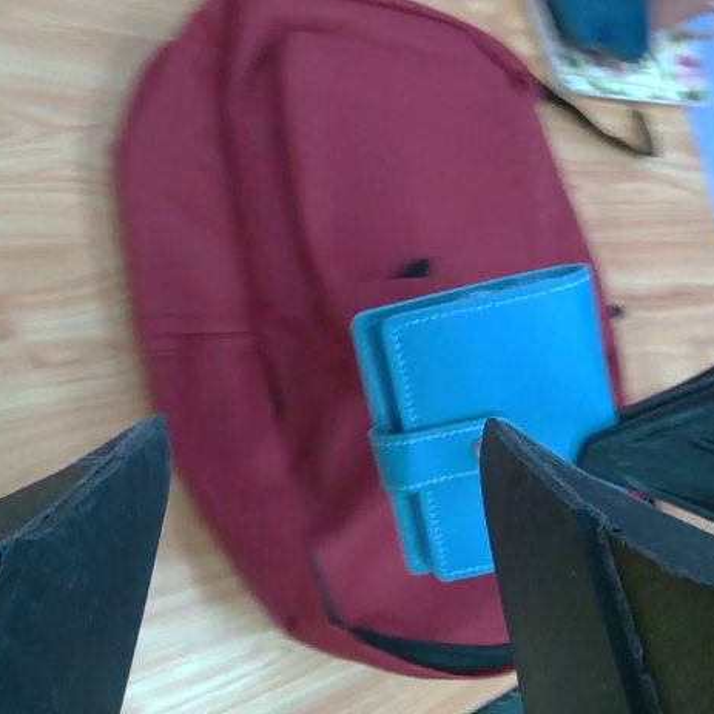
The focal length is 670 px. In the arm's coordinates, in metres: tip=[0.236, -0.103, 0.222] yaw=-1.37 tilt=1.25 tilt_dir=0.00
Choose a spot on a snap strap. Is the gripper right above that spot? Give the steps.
Snap strap: pixel (431, 458)
Spot straight below the gripper: (92, 496)
Error right in the picture ≈ 0.070 m
Error up in the picture ≈ 0.005 m
Picture right, in the arm's axes = (cos(yaw), sin(yaw)) = (cos(-1.37), sin(-1.37)) = (0.199, -0.980)
Picture up, in the arm's axes = (-sin(yaw), cos(yaw)) = (0.980, 0.199)
Move = error right · picture right + error up · picture up = 0.070 · (0.199, -0.980) + 0.005 · (0.980, 0.199) = (0.019, -0.068) m
Target = tip + move = (0.236, -0.103) + (0.019, -0.068) = (0.255, -0.171) m
Length of the move = √(0.019² + (-0.068)²) = 0.071 m
Lined up (within 0.02 m)? 0.071 ≥ 0.02, so no
